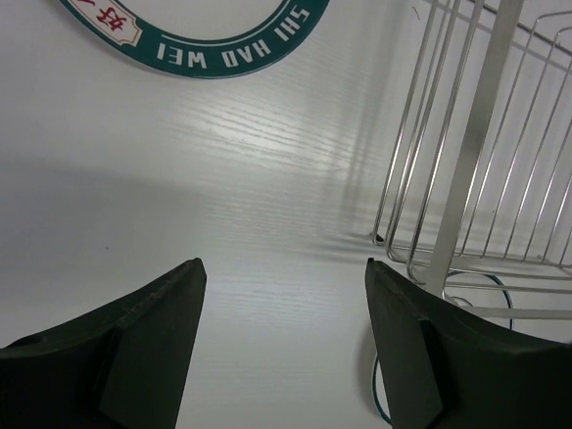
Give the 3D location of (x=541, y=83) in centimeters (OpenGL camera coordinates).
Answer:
(24.3, 12.5, -35.5)

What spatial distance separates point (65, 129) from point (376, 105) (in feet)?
0.702

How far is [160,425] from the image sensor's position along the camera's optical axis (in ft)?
0.332

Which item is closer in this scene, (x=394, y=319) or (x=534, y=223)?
(x=394, y=319)

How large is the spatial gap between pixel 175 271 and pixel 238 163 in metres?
0.150

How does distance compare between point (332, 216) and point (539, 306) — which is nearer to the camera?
point (332, 216)

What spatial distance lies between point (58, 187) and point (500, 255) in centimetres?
39.8

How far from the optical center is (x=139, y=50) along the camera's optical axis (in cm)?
21.6

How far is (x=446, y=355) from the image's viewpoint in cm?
6.7

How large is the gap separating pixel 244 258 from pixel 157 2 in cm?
17.2

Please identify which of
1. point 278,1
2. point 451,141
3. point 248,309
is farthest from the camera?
point 451,141

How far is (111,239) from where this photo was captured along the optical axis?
24.9 cm

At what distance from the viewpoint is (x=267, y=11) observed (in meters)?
0.245

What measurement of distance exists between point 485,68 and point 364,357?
264mm

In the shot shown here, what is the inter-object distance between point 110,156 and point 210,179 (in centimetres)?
6.3

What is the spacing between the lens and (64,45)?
0.709 feet

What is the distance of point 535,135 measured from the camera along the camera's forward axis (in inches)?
14.52

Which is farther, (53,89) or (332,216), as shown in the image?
(332,216)

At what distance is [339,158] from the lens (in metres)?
0.296

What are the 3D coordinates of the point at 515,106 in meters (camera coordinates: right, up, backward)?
(0.215, 0.101, -0.350)

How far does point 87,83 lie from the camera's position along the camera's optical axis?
0.224m

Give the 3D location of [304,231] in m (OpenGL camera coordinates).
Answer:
(0.014, -0.013, -0.300)

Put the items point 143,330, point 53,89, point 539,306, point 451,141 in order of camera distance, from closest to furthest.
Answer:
1. point 143,330
2. point 53,89
3. point 451,141
4. point 539,306
